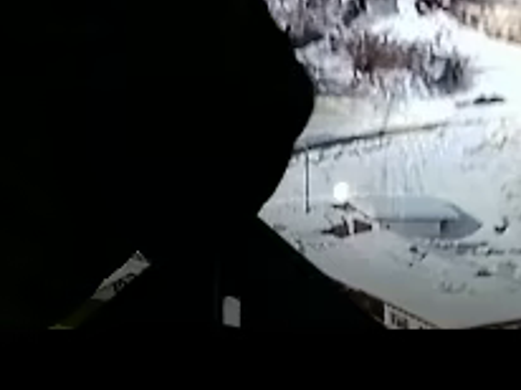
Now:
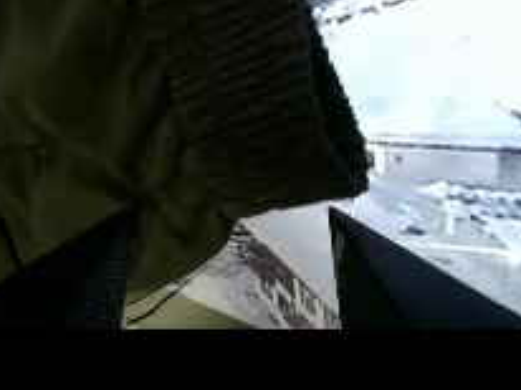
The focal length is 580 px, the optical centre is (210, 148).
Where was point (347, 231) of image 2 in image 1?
on the gripper
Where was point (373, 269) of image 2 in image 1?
on the gripper
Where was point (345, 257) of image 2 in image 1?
on the gripper
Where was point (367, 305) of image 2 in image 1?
on the gripper
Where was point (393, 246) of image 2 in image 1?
on the gripper
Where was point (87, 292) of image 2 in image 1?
on the gripper
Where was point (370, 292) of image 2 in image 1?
on the gripper
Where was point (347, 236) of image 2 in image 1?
on the gripper
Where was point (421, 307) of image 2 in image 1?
on the gripper
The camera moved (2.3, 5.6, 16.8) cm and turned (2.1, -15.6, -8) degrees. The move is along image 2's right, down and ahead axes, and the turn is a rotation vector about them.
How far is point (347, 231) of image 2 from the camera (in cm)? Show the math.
In image 1: it moves with the camera, so can't triangulate
Depth ≈ 14.8 cm
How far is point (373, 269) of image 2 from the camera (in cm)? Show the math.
In image 1: it moves with the camera, so can't triangulate
Depth ≈ 12.8 cm
